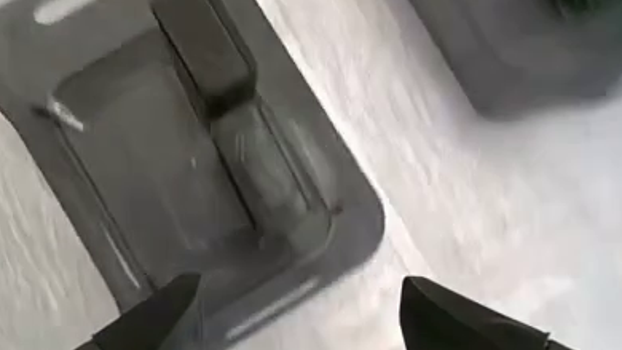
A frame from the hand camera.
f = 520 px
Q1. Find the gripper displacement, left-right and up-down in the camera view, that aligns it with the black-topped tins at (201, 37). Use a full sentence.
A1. To line the gripper up with the black-topped tins at (201, 37), it should move 37 millimeters to the left and 46 millimeters up.

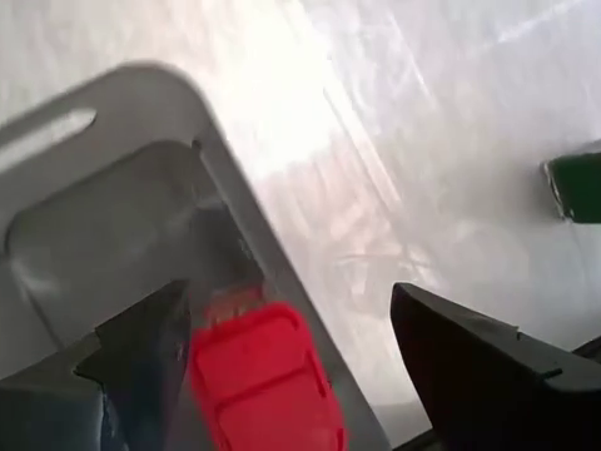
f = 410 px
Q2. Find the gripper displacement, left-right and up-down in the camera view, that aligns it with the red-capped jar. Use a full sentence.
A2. To line the gripper up with the red-capped jar, it should move 11 millimeters to the left and 50 millimeters down.

